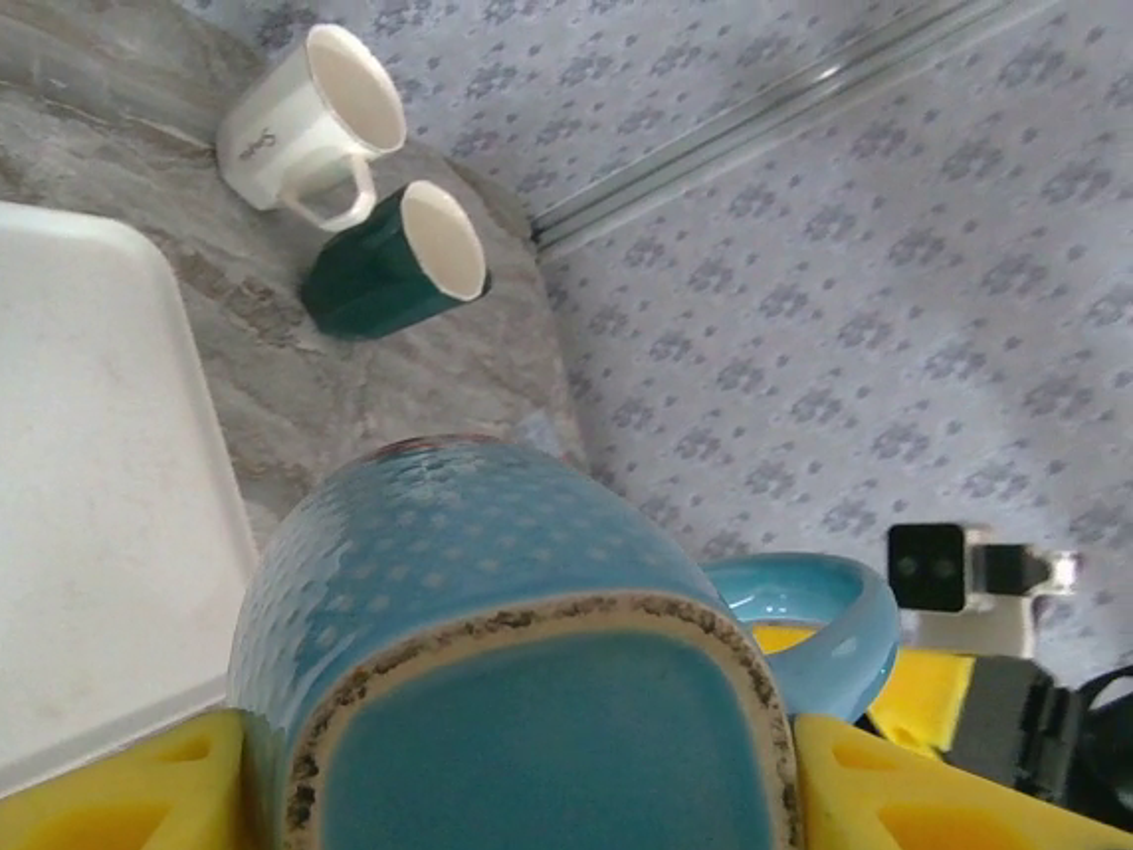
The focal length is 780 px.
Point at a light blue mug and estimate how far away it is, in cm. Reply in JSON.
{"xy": [519, 728], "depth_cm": 7.1}
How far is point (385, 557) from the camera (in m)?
0.082
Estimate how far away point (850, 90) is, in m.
0.763
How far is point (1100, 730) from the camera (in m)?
0.333
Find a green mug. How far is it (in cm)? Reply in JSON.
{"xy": [405, 266], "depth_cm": 48.7}
